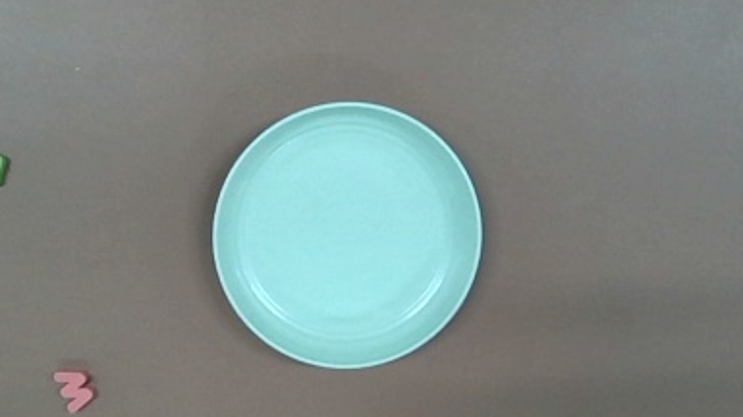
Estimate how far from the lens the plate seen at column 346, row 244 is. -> 0.57m
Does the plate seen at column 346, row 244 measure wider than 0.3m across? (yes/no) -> No
